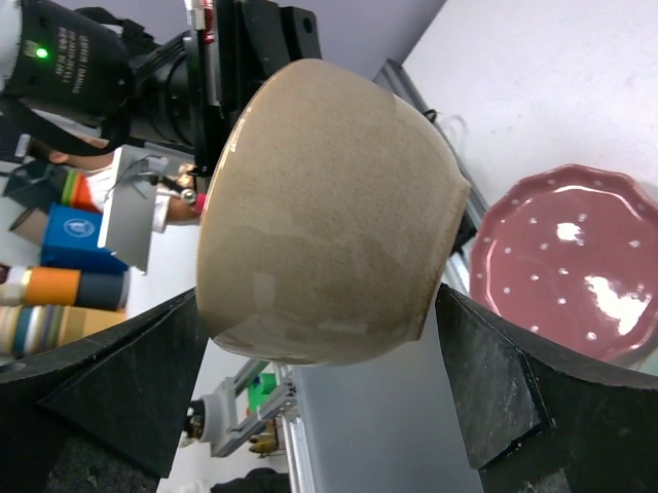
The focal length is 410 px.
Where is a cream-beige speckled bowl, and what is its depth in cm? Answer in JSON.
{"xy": [336, 195], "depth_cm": 11.1}
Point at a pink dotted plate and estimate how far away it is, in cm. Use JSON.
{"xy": [565, 254], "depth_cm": 39.0}
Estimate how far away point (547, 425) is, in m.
0.069
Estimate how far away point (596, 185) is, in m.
0.374
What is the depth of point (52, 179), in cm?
261.1
